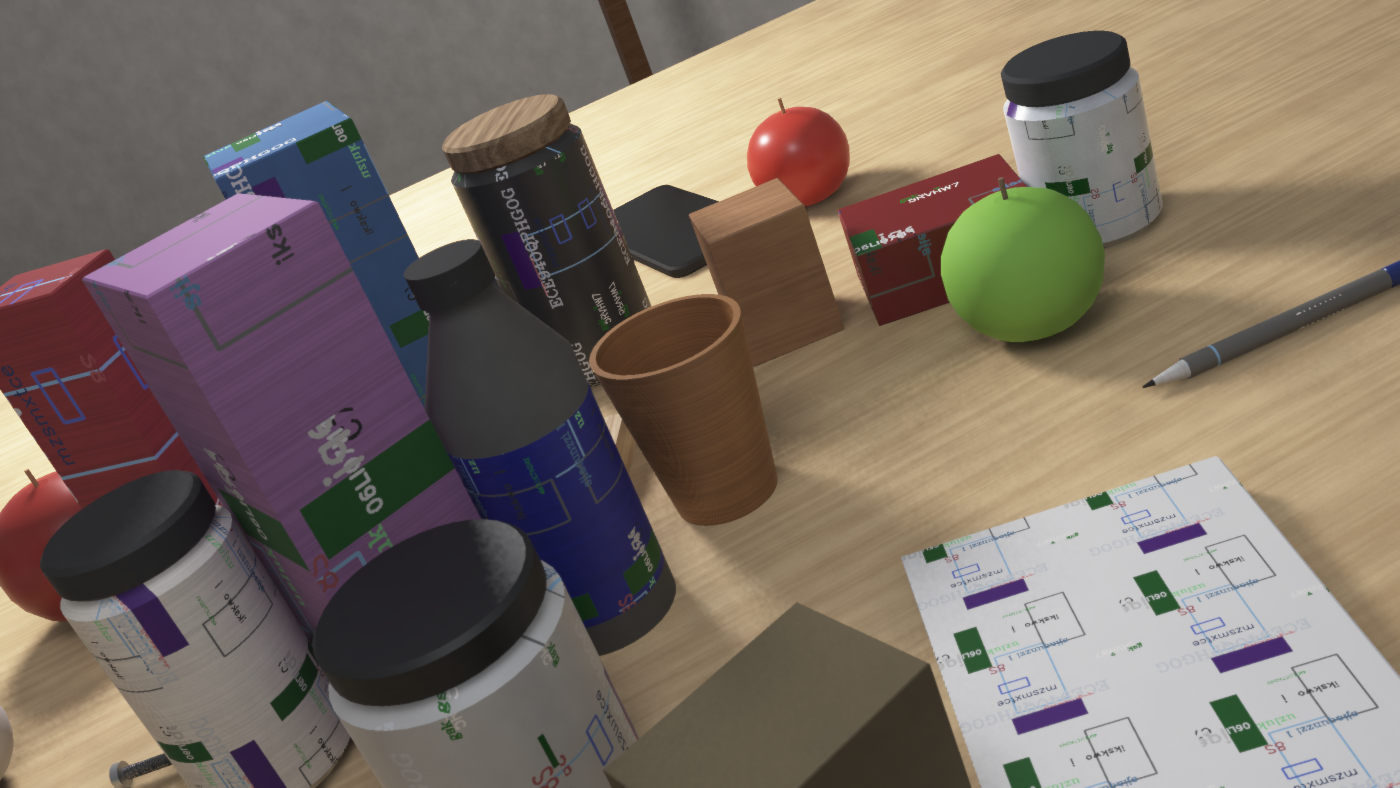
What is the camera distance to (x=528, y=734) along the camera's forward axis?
0.41 metres

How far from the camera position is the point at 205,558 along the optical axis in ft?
1.54

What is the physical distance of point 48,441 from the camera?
549 mm

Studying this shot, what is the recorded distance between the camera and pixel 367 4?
124.60 inches

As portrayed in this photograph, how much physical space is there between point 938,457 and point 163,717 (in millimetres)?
322

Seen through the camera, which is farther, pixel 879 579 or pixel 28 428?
pixel 28 428

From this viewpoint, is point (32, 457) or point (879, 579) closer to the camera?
point (879, 579)

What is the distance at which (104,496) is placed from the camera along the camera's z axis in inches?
19.58

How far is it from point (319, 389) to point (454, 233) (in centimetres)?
63.3

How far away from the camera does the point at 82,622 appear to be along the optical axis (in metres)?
0.46

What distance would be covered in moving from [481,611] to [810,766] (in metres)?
0.12

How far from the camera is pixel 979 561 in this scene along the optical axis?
47.3 centimetres

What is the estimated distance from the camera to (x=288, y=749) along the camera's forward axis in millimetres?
498

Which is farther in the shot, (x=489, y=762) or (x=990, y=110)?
(x=990, y=110)

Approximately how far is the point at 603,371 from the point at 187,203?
3368 millimetres

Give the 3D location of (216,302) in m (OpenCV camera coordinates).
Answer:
(-0.156, -0.029, 0.423)

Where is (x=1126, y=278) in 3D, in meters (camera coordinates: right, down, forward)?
(0.207, -0.056, 0.639)

